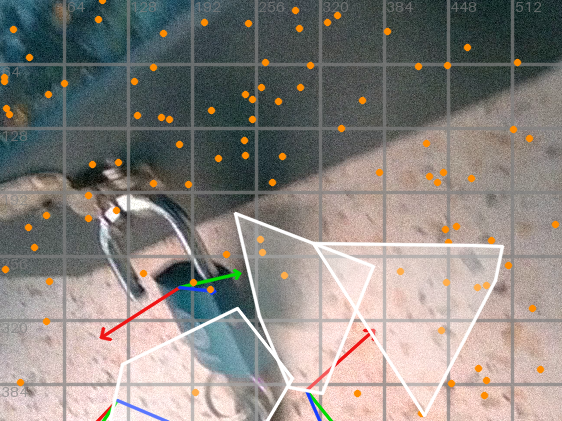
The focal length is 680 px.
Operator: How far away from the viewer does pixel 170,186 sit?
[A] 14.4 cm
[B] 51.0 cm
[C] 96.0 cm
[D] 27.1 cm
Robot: [A]
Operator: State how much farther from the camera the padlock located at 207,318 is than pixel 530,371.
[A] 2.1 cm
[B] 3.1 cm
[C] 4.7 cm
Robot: [A]
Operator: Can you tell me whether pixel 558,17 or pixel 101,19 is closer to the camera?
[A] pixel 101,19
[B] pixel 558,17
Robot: [A]
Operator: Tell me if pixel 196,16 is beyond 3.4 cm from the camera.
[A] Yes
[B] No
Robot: [A]
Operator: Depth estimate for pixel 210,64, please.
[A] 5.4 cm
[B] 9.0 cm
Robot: [B]
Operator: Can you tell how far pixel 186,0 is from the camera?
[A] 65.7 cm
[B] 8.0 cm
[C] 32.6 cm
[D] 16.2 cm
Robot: [B]
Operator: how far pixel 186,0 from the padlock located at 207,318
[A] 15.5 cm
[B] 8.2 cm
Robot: [B]
